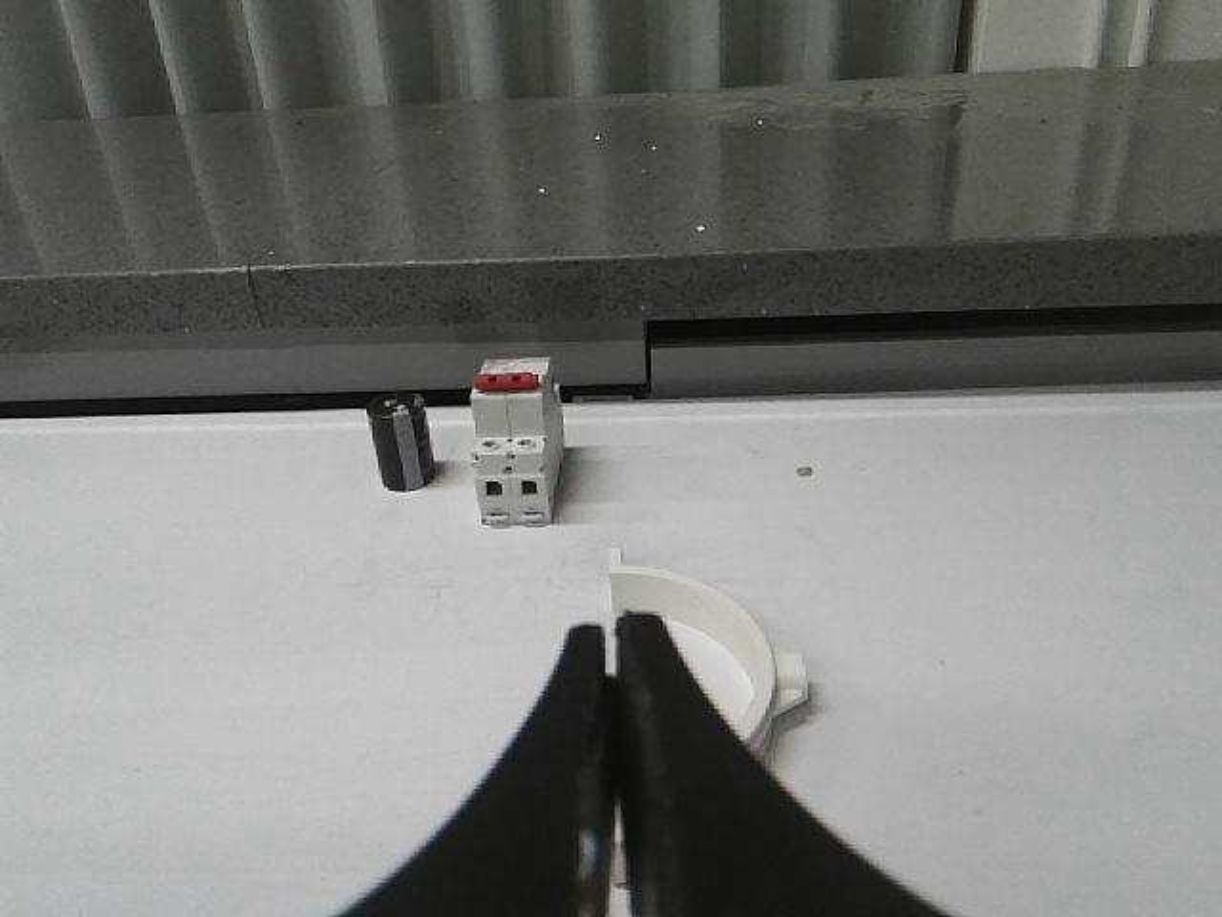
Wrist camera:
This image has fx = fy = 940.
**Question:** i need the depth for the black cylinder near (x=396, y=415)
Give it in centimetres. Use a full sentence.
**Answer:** From the lens, the black cylinder near (x=396, y=415) is about 48.7 cm away.

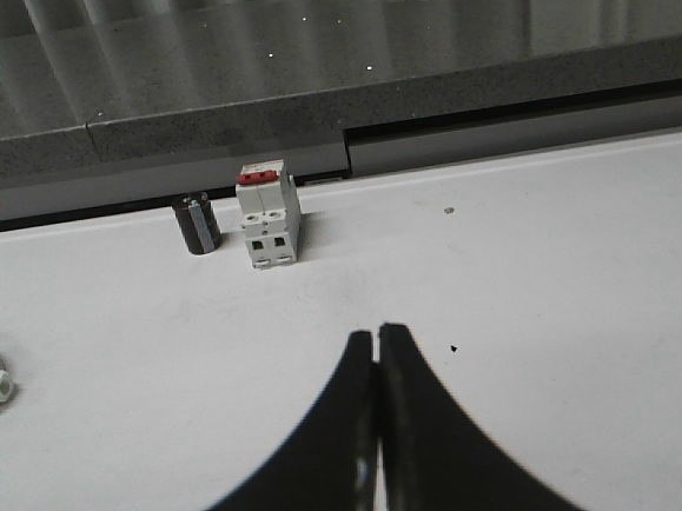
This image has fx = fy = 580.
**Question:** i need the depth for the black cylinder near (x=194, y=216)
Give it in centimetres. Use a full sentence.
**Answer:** From the lens, the black cylinder near (x=194, y=216) is about 48.1 cm away.

